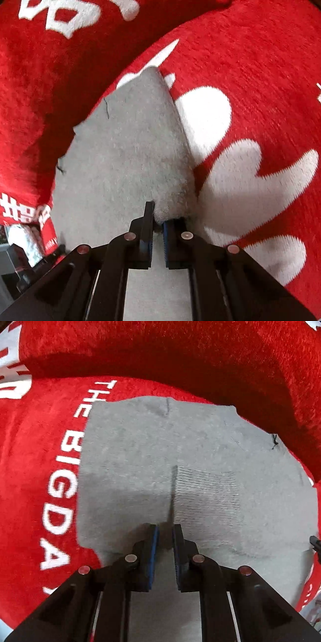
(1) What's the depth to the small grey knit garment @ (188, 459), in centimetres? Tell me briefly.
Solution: 14.3 cm or so.
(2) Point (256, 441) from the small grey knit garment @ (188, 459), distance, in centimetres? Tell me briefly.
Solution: Approximately 14.7 cm.
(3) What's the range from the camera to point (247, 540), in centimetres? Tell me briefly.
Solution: 12.7 cm, roughly.
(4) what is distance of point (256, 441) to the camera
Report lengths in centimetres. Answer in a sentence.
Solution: It's about 20.4 cm away.
